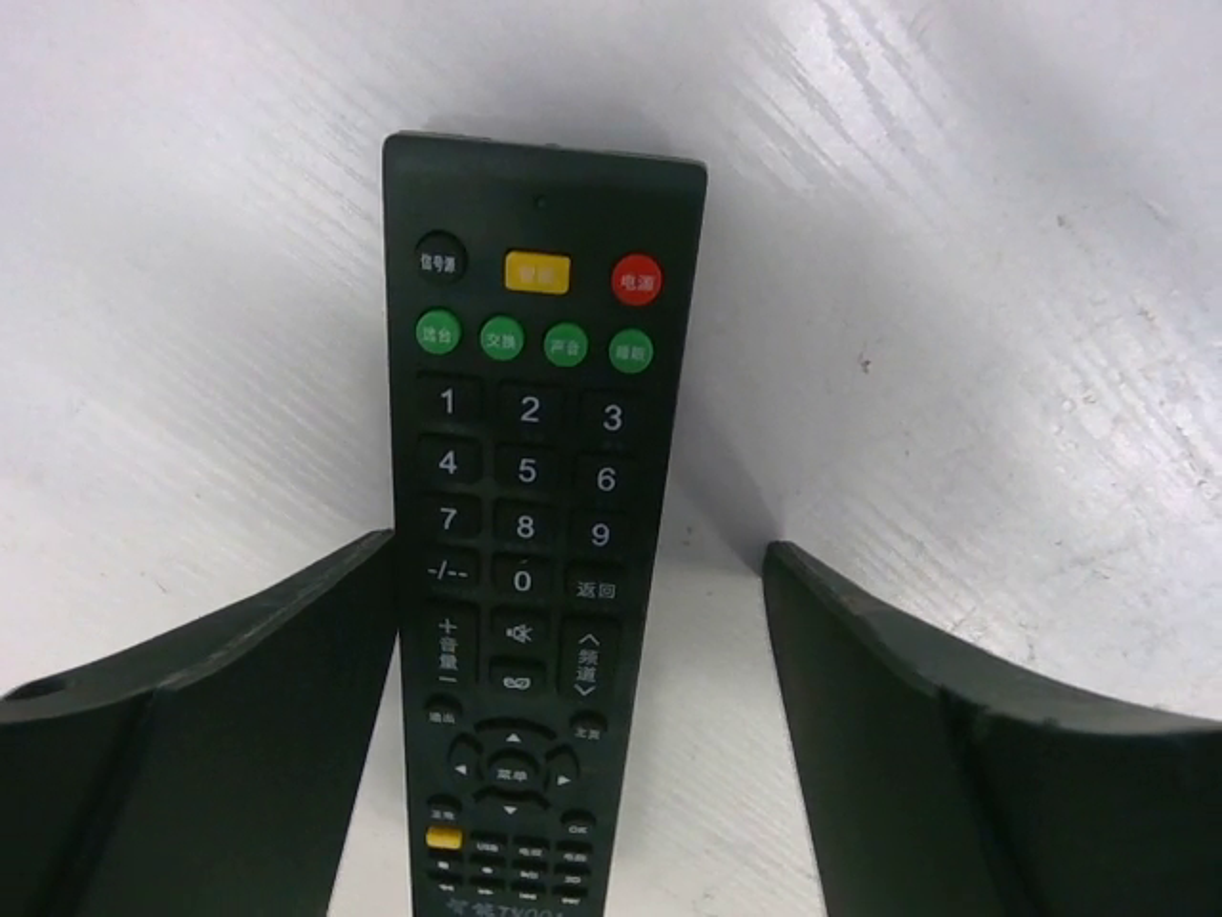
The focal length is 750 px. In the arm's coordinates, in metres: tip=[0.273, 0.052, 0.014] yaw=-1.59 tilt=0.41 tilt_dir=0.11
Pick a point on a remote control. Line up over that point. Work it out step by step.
Remote control: at (531, 516)
Where the gripper would land: (581, 553)
Error right in the image ~ -0.007 m
Error up in the image ~ 0.016 m
Image right, in the arm's axes = (cos(yaw), sin(yaw)) = (cos(-1.59), sin(-1.59)) = (-0.019, -1.000)
Image up, in the arm's axes = (-sin(yaw), cos(yaw)) = (1.000, -0.019)
Move = error right * image right + error up * image up = -0.007 * (-0.019, -1.000) + 0.016 * (1.000, -0.019) = (0.016, 0.007) m
Target = tip + move = (0.273, 0.052) + (0.016, 0.007) = (0.289, 0.059) m
Length of the move = sqrt(0.016**2 + 0.007**2) = 0.017 m
Already lined up (within 0.02 m)? 0.017 < 0.02, so yes
